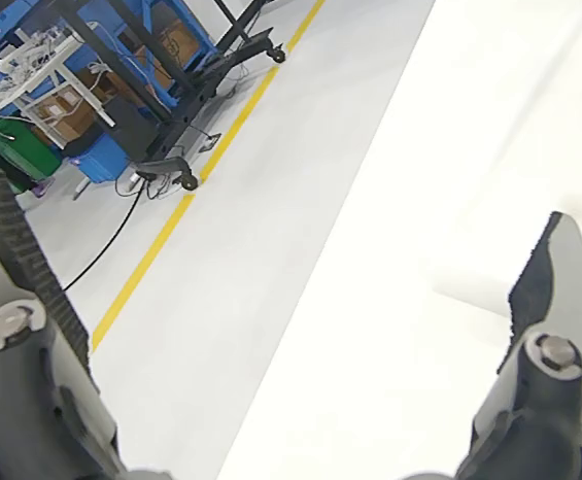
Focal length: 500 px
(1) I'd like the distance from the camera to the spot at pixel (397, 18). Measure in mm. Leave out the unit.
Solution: 2231
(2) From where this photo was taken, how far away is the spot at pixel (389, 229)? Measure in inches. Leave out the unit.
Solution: 17.6
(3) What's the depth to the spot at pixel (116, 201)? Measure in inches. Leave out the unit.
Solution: 112.6
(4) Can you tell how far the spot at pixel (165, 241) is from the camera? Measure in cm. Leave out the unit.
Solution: 215.2
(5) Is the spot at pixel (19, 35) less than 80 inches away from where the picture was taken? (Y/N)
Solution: N
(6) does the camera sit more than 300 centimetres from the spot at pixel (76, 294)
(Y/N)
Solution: N
